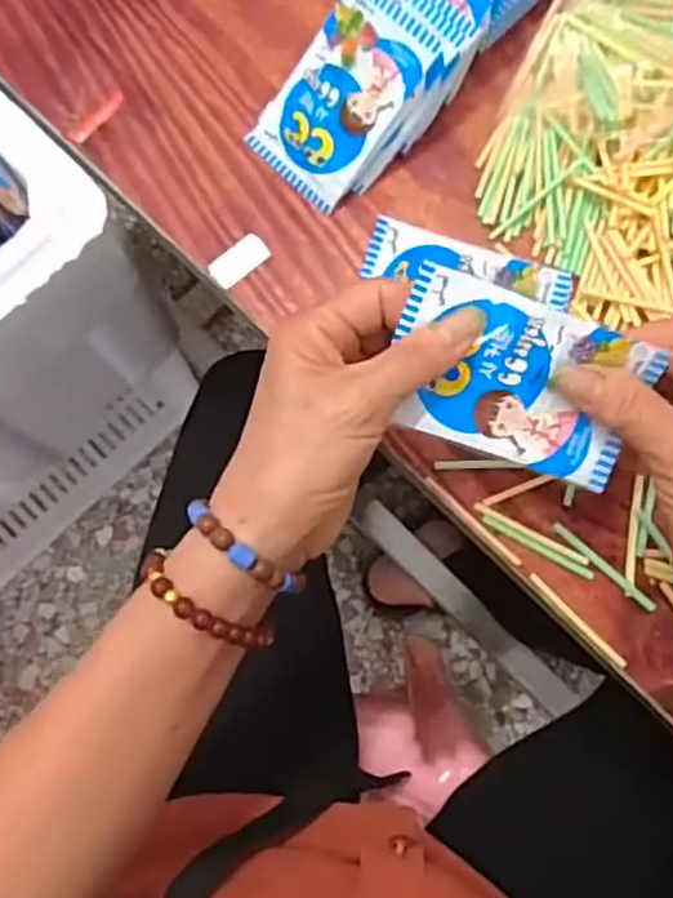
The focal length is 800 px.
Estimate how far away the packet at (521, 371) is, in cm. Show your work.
Edges: (410, 282), (668, 369)
True size ~ 11.0 cm
Size in the image = sqrt((668 - 410)**2 + (369 - 282)**2) = 272 px
Depth = focal length * true size / size in the image = 800 * 11.0 / 272 = 32.4 cm
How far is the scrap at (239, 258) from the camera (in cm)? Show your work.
Edges: (213, 280), (263, 241)
True size ~ 3.5 cm
Size in the image = sqrt((263 - 213)**2 + (280 - 241)**2) = 63 px
Depth = focal length * true size / size in the image = 800 * 3.5 / 63 = 44.4 cm
